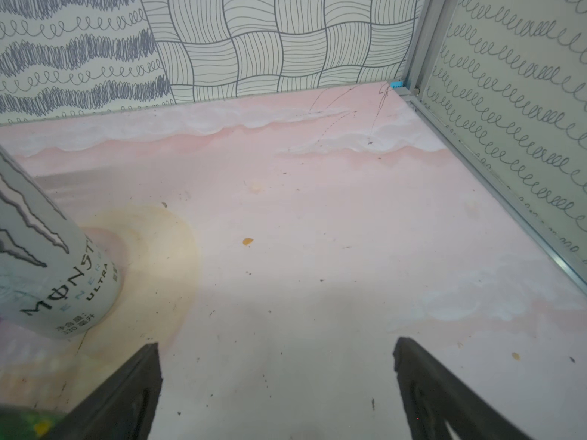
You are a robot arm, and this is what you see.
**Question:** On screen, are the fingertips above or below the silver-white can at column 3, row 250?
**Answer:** below

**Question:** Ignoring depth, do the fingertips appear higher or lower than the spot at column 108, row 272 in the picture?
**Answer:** lower

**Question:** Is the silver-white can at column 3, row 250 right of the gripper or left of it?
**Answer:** left

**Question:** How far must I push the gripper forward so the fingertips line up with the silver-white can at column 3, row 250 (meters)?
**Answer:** about 0.031 m

